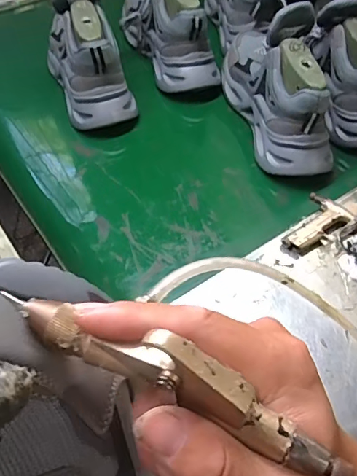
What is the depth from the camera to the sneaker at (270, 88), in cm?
67.4
